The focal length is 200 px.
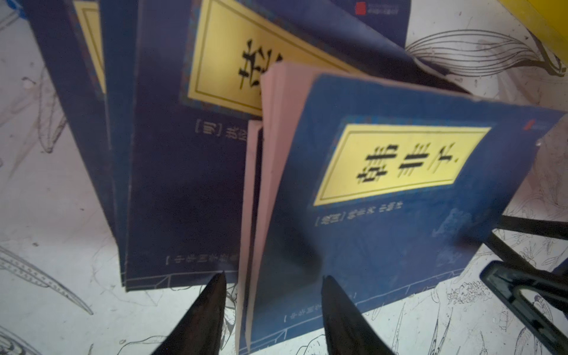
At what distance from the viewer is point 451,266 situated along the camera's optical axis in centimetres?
16.0

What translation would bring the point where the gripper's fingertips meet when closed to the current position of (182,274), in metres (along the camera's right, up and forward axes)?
(-0.043, 0.005, 0.003)

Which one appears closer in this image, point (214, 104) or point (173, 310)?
point (214, 104)

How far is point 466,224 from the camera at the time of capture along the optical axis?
138mm

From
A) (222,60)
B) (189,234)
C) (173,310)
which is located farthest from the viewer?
(173,310)

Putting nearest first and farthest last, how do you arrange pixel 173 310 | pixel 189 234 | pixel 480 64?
pixel 189 234
pixel 173 310
pixel 480 64

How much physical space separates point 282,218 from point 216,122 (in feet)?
0.133

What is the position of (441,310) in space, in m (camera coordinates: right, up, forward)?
(0.184, -0.140, 0.217)

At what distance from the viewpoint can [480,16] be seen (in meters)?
0.170

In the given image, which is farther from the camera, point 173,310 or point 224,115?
point 173,310

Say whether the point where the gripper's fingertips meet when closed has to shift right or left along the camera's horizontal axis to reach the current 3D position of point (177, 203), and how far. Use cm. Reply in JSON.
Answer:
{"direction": "left", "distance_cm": 3.8}

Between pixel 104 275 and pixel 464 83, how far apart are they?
0.301 m

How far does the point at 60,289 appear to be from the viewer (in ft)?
0.357

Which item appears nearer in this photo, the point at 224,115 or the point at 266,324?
the point at 224,115

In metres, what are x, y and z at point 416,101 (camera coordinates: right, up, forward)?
(0.049, 0.023, 0.067)

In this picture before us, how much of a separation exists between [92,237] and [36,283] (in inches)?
1.35

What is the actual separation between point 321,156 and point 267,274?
52 mm

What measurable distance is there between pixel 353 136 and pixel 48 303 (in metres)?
0.173

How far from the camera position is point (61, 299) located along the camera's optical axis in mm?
110

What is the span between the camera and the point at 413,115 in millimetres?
71

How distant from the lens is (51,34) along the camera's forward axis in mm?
73

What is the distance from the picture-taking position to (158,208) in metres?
0.079

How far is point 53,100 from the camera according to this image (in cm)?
9.6

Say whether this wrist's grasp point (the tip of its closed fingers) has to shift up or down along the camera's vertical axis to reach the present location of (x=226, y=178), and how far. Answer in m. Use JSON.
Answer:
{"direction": "up", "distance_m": 0.049}

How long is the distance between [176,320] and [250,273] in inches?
3.32

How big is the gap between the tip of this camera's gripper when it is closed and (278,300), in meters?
0.007

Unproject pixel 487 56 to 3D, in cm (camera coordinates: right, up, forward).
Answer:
(19.3, 9.8, 17.9)
